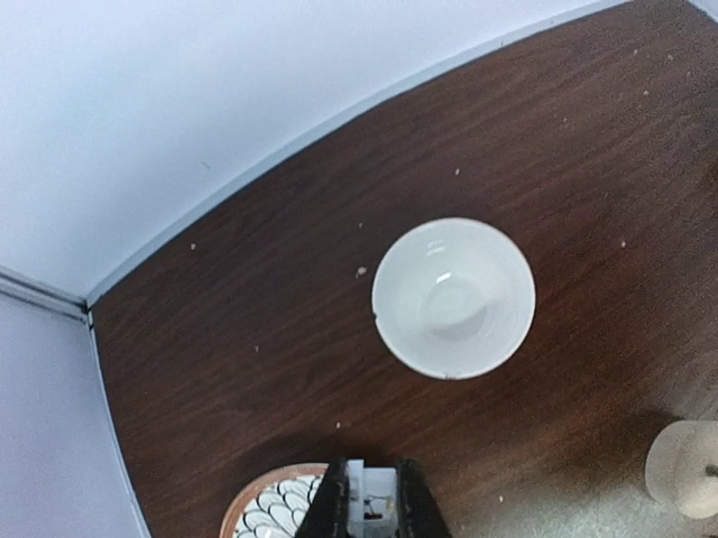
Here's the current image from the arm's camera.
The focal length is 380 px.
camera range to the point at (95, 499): 32 centimetres.
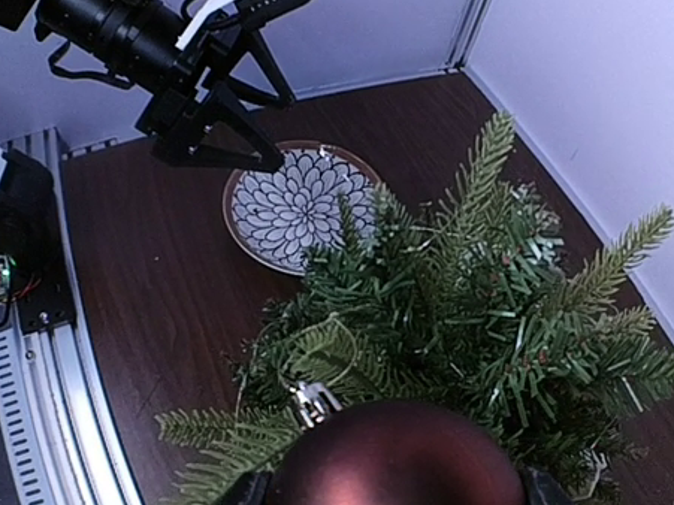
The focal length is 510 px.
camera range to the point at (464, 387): 19 centimetres.
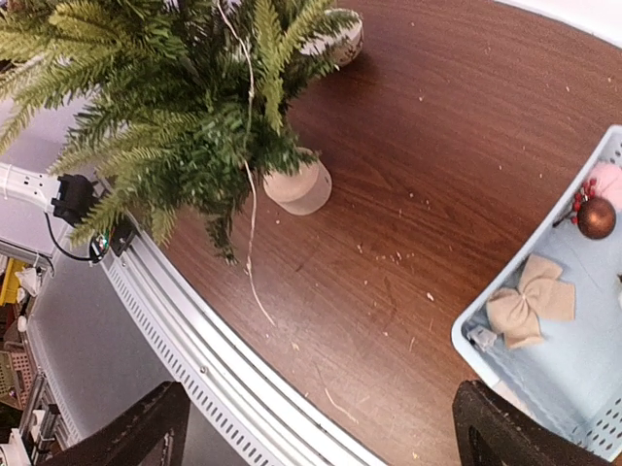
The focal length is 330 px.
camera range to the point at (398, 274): 37 centimetres.
